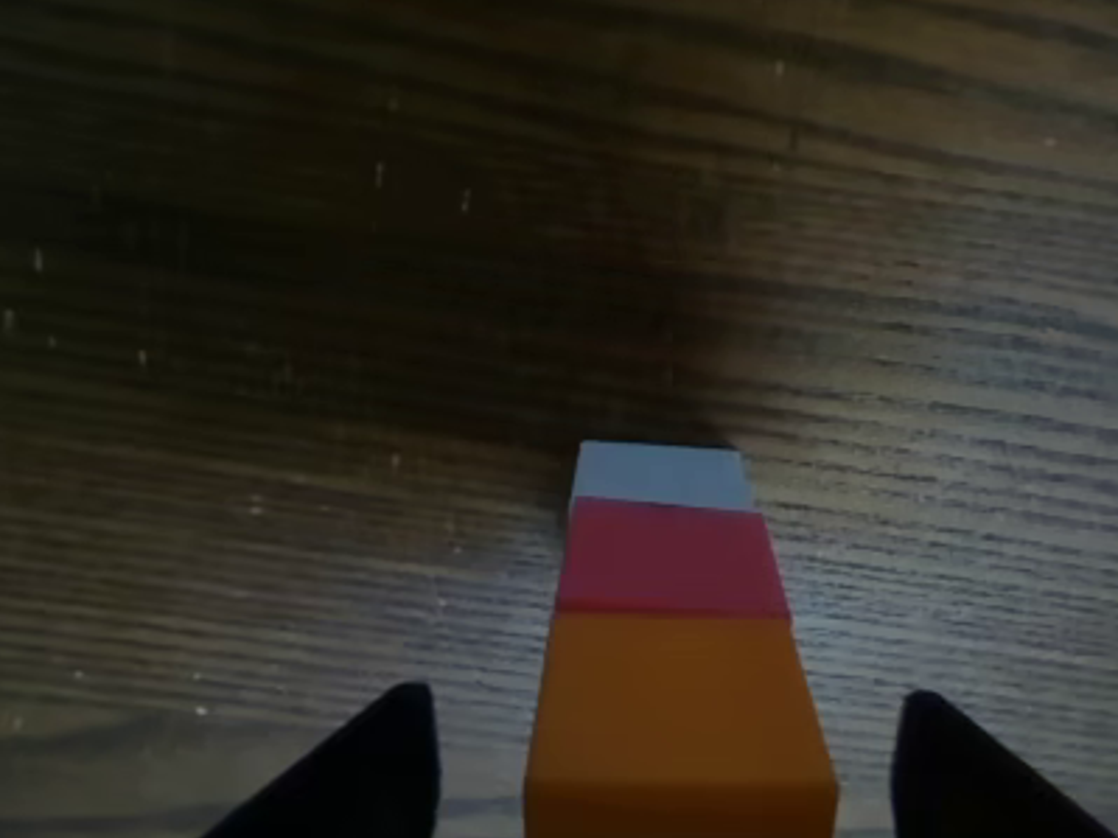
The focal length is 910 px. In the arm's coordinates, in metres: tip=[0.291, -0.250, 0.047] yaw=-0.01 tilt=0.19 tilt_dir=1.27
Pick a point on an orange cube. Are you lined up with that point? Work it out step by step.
Orange cube: pixel (673, 741)
Spot straight below the gripper: (656, 743)
Gap right in the picture ≈ 0.000 m
Gap up in the picture ≈ 0.013 m
Picture right, in the arm's axes = (cos(yaw), sin(yaw)) = (cos(-0.01), sin(-0.01)) = (1.000, -0.010)
Picture up, in the arm's axes = (-sin(yaw), cos(yaw)) = (0.010, 1.000)
Move = gap right · picture right + gap up · picture up = 0.000 · (1.000, -0.010) + 0.013 · (0.010, 1.000) = (0.000, 0.013) m
Goal = tip + move = (0.291, -0.250) + (0.000, 0.013) = (0.291, -0.237) m
Distance to move = √(0.000² + 0.013²) = 0.013 m
Lined up (within 0.02 m)? 0.013 < 0.02, so yes
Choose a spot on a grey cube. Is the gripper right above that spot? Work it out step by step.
Grey cube: pixel (659, 475)
Spot straight below the gripper: (656, 743)
Gap right in the picture ≈ 0.001 m
Gap up in the picture ≈ 0.015 m
Picture right, in the arm's axes = (cos(yaw), sin(yaw)) = (cos(-0.01), sin(-0.01)) = (1.000, -0.010)
Picture up, in the arm's axes = (-sin(yaw), cos(yaw)) = (0.010, 1.000)
Move = gap right · picture right + gap up · picture up = 0.001 · (1.000, -0.010) + 0.015 · (0.010, 1.000) = (0.001, 0.015) m
Goal = tip + move = (0.291, -0.250) + (0.001, 0.015) = (0.292, -0.235) m
Distance to move = √(0.001² + 0.015²) = 0.015 m
Lined up (within 0.02 m)? 0.015 < 0.02, so yes
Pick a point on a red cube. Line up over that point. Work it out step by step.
Red cube: pixel (665, 556)
Spot straight below the gripper: (656, 743)
Gap right in the picture ≈ 0.001 m
Gap up in the picture ≈ 0.014 m
Picture right, in the arm's axes = (cos(yaw), sin(yaw)) = (cos(-0.01), sin(-0.01)) = (1.000, -0.010)
Picture up, in the arm's axes = (-sin(yaw), cos(yaw)) = (0.010, 1.000)
Move = gap right · picture right + gap up · picture up = 0.001 · (1.000, -0.010) + 0.014 · (0.010, 1.000) = (0.001, 0.014) m
Goal = tip + move = (0.291, -0.250) + (0.001, 0.014) = (0.292, -0.236) m
Distance to move = √(0.001² + 0.014²) = 0.014 m
Lined up to begin with (within 0.02 m)? 0.014 < 0.02, so yes
